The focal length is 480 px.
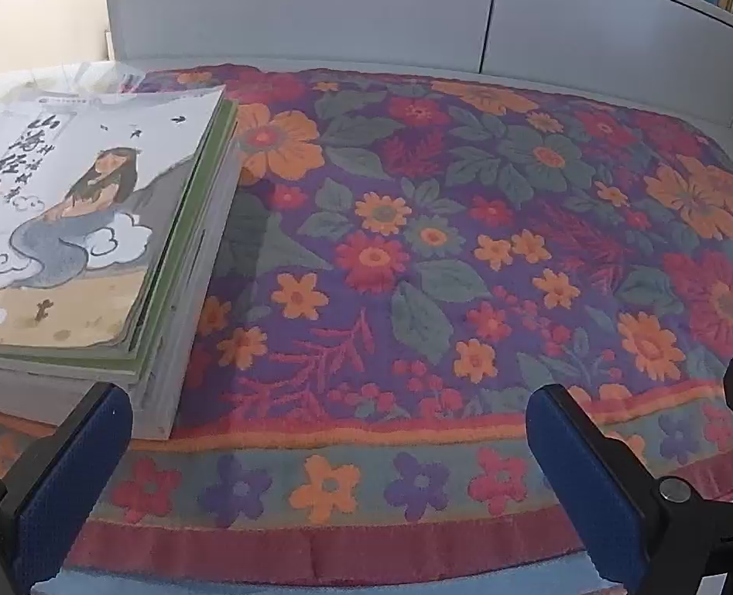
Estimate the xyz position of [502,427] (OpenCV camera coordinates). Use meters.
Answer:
(0.065, 0.062, 0.213)

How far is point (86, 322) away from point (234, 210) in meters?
0.166

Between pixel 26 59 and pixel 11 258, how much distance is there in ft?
7.115

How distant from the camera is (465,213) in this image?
0.328 meters

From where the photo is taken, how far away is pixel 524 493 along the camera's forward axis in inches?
7.51

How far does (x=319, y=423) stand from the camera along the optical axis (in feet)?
0.670

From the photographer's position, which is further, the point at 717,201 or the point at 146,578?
the point at 717,201

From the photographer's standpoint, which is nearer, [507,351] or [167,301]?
[167,301]

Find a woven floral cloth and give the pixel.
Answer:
(485, 230)

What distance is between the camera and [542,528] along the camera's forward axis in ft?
0.590

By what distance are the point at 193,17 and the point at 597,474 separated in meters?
0.623

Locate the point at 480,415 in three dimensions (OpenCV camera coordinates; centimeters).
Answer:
(5.4, 5.7, 21.7)

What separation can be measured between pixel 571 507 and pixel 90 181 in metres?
0.248

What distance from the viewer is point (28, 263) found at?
169 mm

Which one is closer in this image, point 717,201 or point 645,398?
point 645,398

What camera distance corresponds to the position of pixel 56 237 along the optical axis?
182 millimetres

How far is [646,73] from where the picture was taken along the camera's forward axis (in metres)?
0.553

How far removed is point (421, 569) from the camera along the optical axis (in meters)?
0.166
